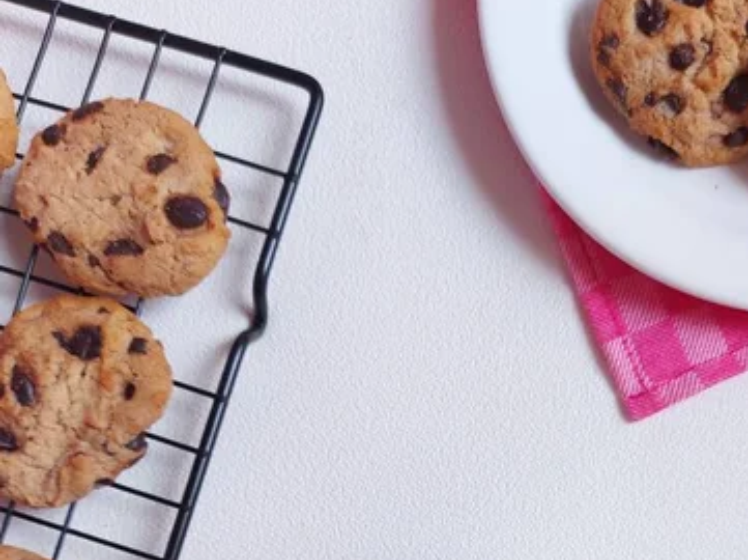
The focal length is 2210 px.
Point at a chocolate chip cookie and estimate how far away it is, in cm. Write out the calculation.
Pixel: (125, 200)
Edges: (32, 144), (220, 256)
Size in pixels = sqrt((220 - 32)**2 + (256 - 144)**2) = 219 px
Physical size ~ 4.7 cm
Distance = focal length * physical size / size in pixels = 2210 * 4.7 / 219 = 47.4 cm
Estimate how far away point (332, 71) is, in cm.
49.9
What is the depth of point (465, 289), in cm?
50.1
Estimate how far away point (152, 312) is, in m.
0.497
